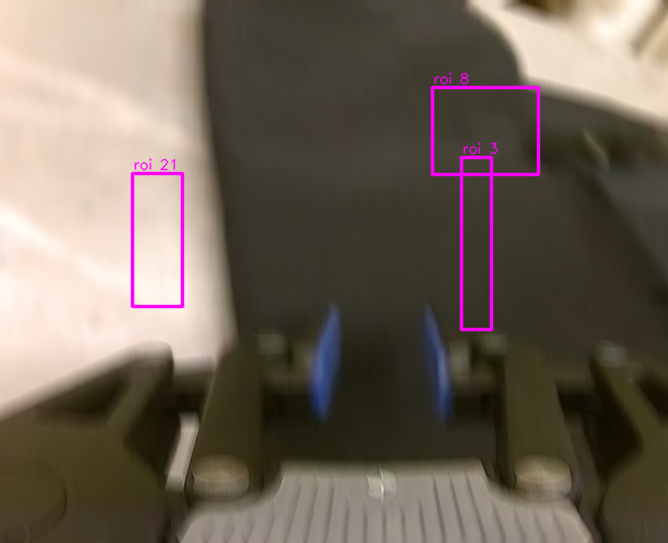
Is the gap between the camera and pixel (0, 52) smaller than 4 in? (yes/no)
no

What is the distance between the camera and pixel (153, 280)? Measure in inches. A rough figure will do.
roughly 8 in

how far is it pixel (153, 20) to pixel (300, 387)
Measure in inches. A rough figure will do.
roughly 11 in

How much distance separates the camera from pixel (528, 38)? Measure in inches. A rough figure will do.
roughly 19 in

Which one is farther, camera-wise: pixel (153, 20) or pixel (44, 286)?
pixel (153, 20)

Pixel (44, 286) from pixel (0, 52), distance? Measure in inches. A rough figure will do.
roughly 5 in

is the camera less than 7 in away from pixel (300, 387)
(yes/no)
yes

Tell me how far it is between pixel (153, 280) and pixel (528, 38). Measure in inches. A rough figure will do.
roughly 18 in

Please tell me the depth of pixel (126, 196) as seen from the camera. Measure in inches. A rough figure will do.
roughly 8 in

